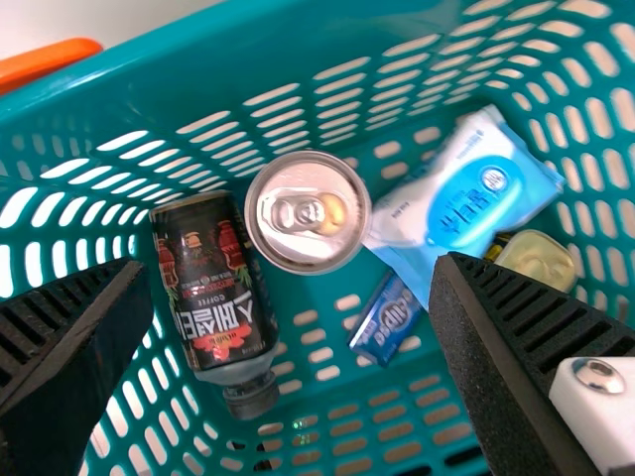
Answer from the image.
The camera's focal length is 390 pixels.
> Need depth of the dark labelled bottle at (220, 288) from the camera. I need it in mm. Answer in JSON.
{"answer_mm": 258}
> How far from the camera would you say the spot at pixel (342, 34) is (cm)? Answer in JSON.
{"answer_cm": 14.3}
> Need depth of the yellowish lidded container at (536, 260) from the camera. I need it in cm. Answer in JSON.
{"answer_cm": 28.1}
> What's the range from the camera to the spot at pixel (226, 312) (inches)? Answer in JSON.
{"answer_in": 10.2}
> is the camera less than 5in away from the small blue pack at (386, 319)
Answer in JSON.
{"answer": false}
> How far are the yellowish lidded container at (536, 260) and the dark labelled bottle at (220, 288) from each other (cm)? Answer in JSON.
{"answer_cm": 22.6}
